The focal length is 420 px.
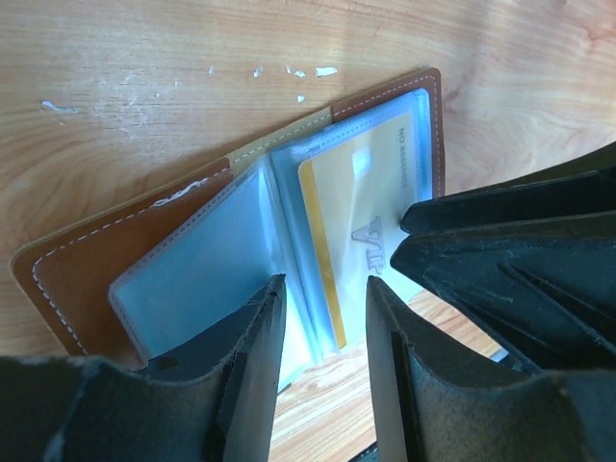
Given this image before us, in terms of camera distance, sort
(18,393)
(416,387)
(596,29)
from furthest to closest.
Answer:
(596,29) > (416,387) > (18,393)

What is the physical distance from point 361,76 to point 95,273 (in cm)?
10.7

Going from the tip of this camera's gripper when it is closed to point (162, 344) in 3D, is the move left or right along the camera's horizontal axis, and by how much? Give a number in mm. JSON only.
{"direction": "left", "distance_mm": 46}

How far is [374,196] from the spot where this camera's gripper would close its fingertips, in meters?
0.04

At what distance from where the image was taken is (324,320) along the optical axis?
6.37 inches

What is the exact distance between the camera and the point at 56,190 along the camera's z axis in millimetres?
100

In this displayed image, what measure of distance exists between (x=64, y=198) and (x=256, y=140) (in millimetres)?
54

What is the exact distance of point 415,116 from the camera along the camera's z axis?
0.514ft

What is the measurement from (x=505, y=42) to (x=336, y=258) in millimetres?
143

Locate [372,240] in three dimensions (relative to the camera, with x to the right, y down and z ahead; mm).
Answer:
(25, 4, 162)

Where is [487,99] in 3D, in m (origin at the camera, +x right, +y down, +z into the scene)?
(0.091, -0.067, 0.206)

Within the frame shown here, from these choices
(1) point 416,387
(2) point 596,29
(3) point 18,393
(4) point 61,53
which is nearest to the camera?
(3) point 18,393

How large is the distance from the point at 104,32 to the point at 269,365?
0.09 m

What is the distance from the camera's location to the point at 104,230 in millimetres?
108

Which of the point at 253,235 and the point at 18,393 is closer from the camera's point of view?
the point at 18,393

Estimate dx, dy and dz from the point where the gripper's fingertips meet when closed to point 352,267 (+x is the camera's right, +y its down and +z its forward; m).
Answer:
(0.012, -0.005, 0.011)

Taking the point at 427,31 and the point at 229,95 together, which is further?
the point at 427,31

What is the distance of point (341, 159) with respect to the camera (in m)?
0.14

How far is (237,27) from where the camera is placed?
0.12 metres

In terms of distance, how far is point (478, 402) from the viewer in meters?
0.04

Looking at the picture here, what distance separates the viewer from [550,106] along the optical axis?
10.08 inches

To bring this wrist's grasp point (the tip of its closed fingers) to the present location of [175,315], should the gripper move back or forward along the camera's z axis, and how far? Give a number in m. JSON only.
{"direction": "back", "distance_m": 0.031}

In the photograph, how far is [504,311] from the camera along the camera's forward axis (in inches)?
5.46

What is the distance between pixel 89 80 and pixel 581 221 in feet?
0.44

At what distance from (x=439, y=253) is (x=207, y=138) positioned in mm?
81

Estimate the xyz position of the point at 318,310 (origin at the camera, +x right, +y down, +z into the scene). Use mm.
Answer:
(4, 30, 159)

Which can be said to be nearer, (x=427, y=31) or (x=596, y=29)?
(x=427, y=31)
